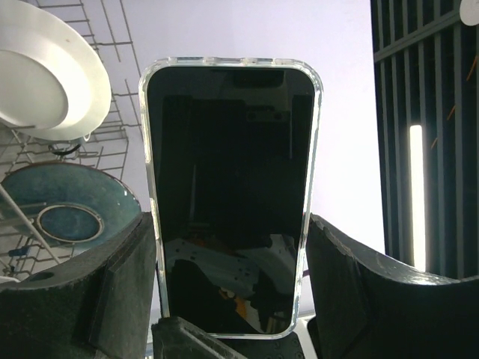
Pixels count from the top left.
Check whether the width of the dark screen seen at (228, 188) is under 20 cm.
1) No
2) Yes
2
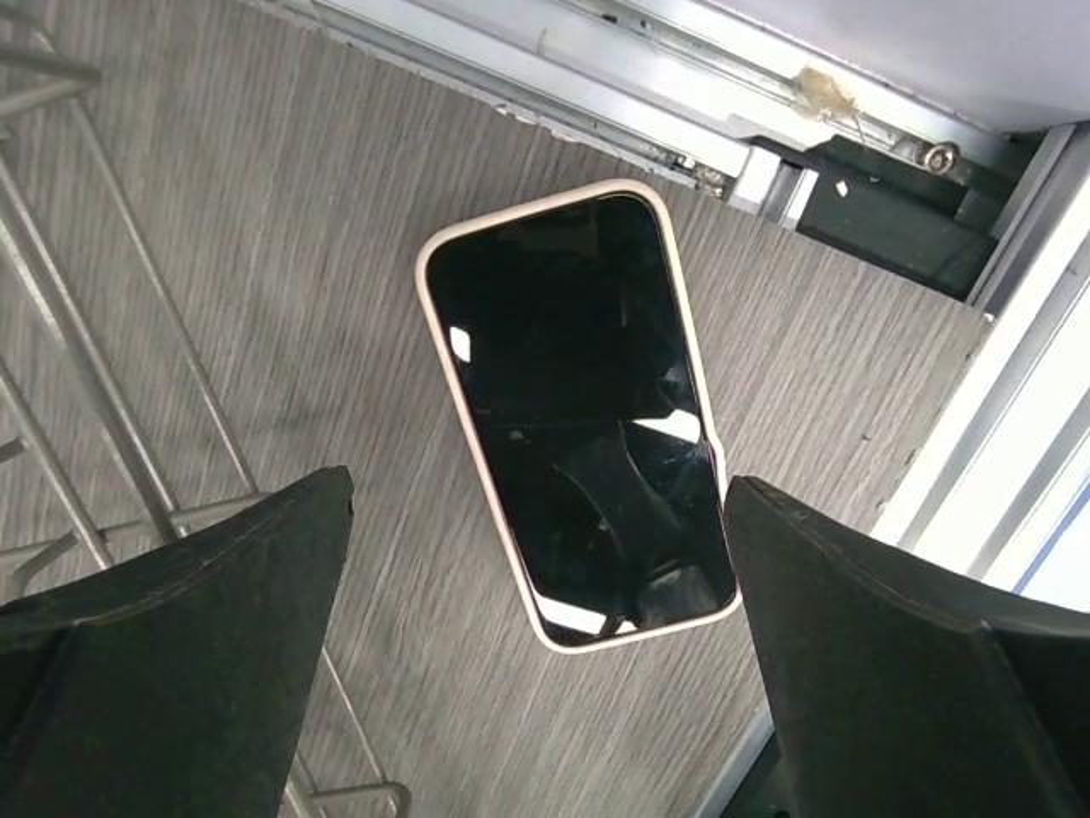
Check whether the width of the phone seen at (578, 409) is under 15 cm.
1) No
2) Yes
2
